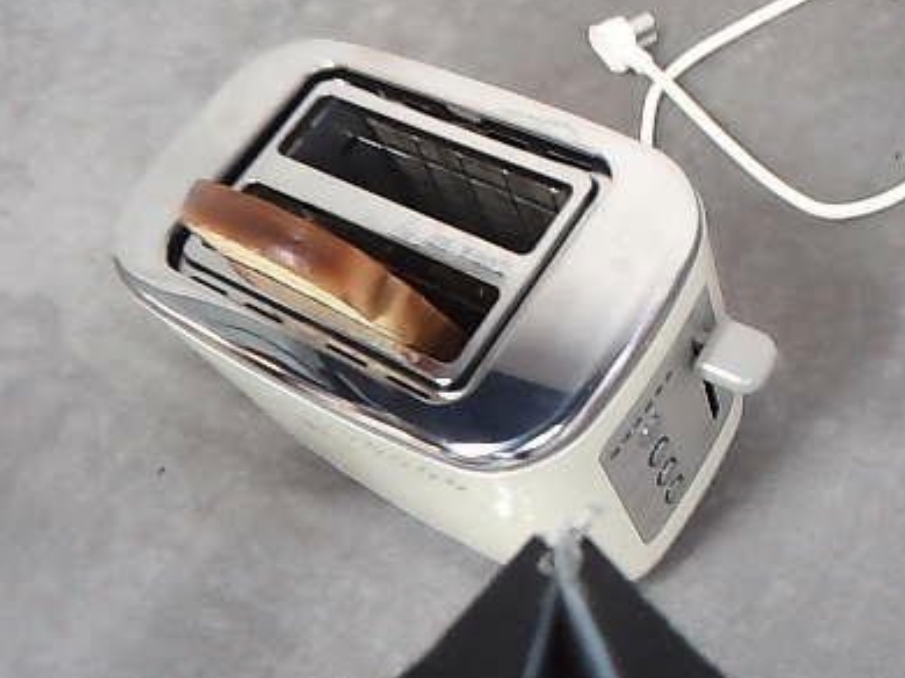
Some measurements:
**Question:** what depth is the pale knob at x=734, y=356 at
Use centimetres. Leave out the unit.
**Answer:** 40.7

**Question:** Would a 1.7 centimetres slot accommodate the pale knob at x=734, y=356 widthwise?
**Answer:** Nope

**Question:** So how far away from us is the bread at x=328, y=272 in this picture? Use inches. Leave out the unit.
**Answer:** 13.9

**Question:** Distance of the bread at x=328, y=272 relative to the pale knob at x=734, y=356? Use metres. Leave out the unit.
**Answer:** 0.158

